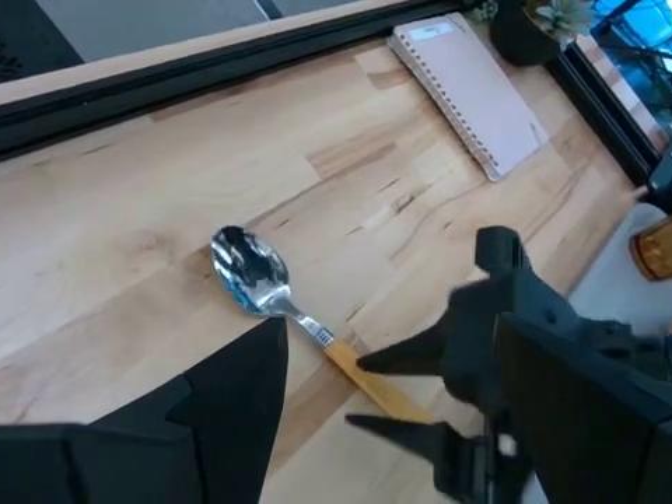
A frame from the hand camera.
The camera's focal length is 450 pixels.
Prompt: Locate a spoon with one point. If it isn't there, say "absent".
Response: <269, 286>

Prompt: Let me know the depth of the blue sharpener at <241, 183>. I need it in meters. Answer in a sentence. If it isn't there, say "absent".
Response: absent

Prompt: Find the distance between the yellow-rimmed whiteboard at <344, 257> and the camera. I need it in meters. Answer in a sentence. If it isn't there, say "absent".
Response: absent

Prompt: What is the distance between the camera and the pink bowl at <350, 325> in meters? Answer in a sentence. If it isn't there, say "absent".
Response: absent

